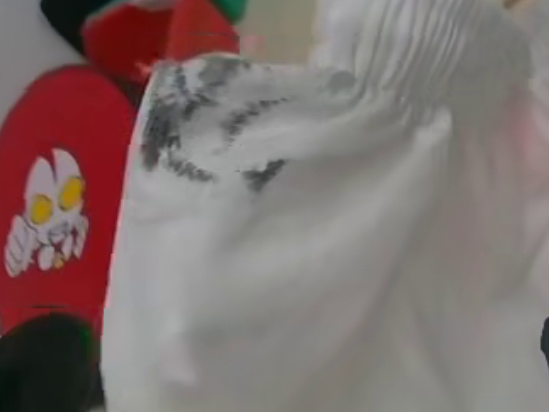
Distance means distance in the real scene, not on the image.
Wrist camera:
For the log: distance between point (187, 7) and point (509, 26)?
16.0 in
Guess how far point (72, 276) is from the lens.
17.5 in
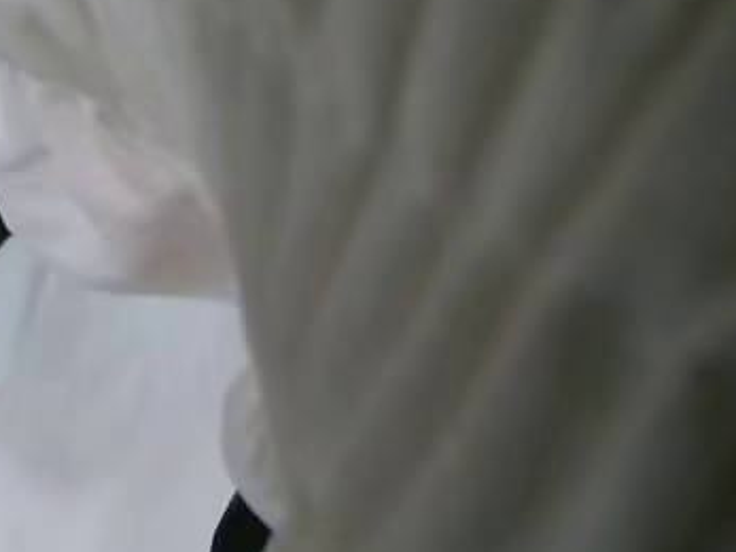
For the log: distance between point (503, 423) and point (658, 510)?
0.7 in
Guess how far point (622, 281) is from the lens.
4.0 in
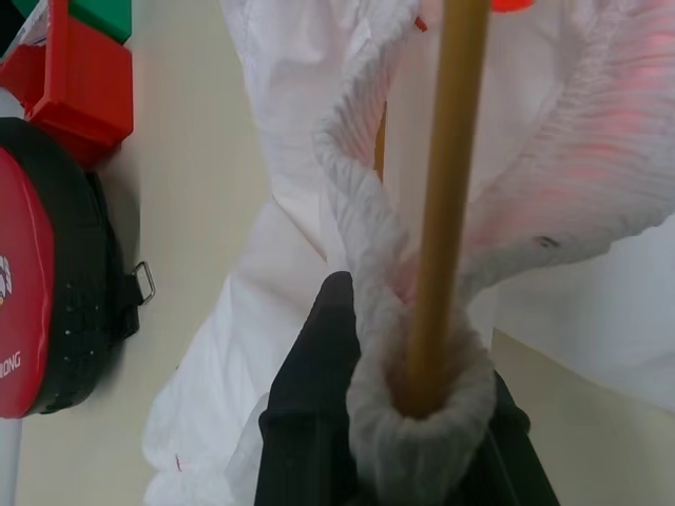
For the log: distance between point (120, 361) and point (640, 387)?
14.2 in
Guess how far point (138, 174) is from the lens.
15.1 in
